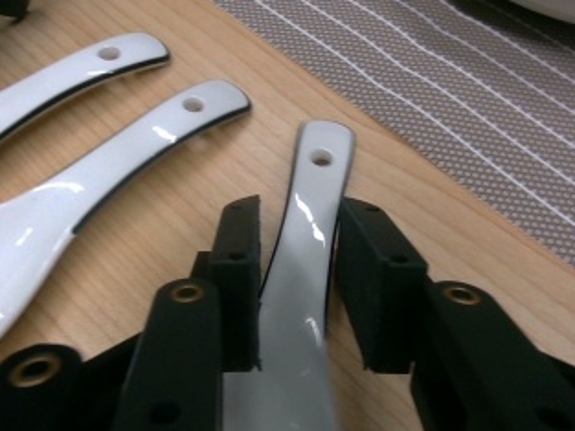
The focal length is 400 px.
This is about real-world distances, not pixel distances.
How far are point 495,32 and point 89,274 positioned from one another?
0.543 ft

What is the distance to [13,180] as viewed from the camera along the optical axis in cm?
11.7

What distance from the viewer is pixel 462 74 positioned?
14.5 centimetres

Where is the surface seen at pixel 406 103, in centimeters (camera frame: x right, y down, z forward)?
(4.0, -3.8, 13.8)

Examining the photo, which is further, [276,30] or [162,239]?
[276,30]

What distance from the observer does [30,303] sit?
10.3cm

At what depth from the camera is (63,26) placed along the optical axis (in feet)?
0.473

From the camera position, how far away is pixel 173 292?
6.8 cm

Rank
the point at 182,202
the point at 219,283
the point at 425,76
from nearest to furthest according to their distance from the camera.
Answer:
the point at 219,283
the point at 182,202
the point at 425,76

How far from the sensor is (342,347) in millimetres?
90

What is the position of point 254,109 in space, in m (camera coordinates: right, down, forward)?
(-0.011, -0.036, 0.134)

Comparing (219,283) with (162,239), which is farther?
(162,239)

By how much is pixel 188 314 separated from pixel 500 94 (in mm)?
133

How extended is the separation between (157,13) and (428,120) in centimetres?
10.8

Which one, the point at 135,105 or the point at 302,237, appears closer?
the point at 302,237

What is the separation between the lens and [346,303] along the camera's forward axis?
91 mm

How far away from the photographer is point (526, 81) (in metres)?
0.146

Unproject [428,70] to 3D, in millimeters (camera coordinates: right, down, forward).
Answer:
(50, -52, 145)

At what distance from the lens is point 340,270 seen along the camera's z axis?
9.4 centimetres

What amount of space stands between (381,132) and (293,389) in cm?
8.6

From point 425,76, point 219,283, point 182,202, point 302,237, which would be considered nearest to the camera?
point 219,283

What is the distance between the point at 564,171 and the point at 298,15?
0.106 m

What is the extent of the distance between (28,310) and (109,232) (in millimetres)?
29
